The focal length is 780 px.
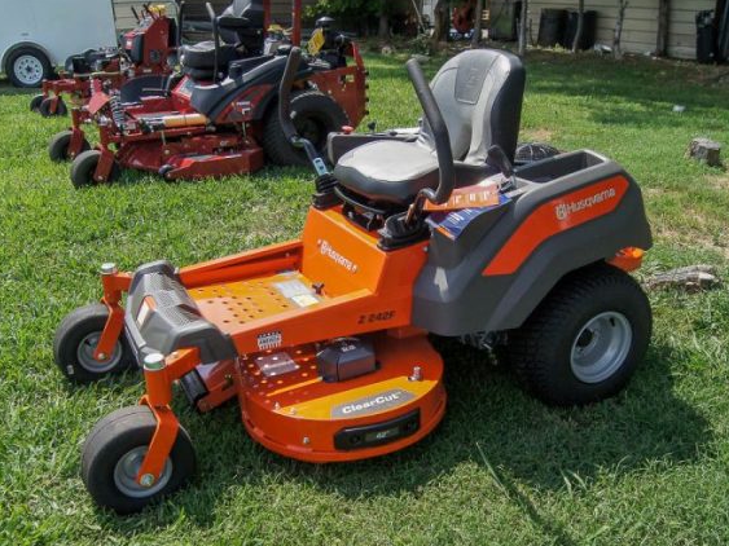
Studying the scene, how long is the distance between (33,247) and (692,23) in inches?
471

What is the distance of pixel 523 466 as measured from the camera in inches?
111

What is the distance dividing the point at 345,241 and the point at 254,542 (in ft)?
4.06

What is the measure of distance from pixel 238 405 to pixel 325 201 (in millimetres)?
955

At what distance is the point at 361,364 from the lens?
9.47ft

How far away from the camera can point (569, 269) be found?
2.95 metres

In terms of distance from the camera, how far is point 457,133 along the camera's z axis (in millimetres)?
3367

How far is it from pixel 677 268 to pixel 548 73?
28.1ft

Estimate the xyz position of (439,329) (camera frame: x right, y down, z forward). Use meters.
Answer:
(0.28, 0.21, 2.88)

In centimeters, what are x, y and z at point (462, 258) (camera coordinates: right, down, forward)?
(36, -5, 286)

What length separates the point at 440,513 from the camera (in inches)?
103

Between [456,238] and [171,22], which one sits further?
[171,22]

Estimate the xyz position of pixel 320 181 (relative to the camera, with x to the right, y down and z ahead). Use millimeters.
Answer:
(-194, -402, 3424)

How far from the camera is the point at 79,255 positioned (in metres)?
4.70

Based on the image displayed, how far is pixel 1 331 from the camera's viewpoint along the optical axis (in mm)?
3710

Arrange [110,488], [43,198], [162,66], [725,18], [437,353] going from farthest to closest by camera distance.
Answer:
[725,18] > [162,66] > [43,198] > [437,353] > [110,488]

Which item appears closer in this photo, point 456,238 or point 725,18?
point 456,238

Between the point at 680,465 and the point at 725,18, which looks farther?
the point at 725,18

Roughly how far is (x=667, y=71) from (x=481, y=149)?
33.4ft

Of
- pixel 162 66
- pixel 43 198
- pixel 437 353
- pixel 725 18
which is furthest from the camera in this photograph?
pixel 725 18

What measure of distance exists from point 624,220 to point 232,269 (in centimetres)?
168

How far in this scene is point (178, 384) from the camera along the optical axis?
10.8ft

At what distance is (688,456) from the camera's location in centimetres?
288
